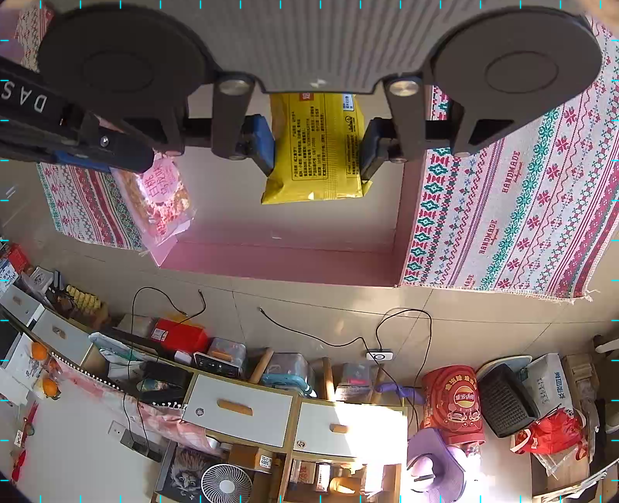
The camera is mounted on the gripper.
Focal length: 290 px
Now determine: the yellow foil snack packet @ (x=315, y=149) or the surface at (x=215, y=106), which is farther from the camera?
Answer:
the yellow foil snack packet @ (x=315, y=149)
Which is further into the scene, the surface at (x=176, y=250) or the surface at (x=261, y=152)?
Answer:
the surface at (x=176, y=250)
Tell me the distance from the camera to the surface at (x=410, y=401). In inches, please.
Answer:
about 38.9 inches
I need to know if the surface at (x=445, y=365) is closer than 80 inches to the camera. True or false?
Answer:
true
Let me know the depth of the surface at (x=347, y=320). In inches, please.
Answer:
about 35.4 inches
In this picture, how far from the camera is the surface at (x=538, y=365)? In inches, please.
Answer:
about 36.4 inches
